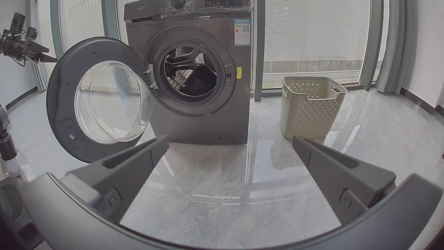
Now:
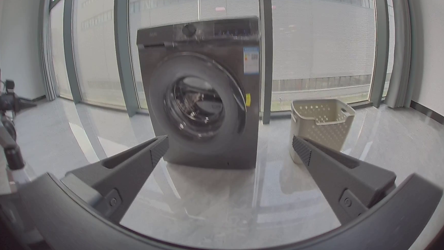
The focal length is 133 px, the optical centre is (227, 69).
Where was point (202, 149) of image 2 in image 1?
[194, 125]
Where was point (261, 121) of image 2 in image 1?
[252, 98]
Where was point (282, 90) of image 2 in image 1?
[273, 72]
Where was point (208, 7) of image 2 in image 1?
out of view
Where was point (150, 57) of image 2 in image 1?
[139, 33]
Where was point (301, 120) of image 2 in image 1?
[293, 95]
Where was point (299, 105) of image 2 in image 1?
[290, 82]
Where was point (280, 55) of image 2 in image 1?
[271, 35]
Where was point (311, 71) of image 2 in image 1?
[303, 51]
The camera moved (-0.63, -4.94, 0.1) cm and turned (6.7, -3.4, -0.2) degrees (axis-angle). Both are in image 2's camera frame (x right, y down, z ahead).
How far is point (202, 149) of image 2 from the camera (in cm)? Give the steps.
Same point in image 1: (194, 125)
Lens distortion: too large to triangulate
Depth ≈ 65.4 cm
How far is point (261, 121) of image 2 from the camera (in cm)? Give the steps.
Same point in image 1: (252, 98)
Lens distortion: small
Without the rotation = (252, 98) rotated by (-6.7, 3.4, 0.2) degrees = (261, 115)
Shift in y = 115 − 121 = -6 px, too small to triangulate
Depth ≈ 118.7 cm
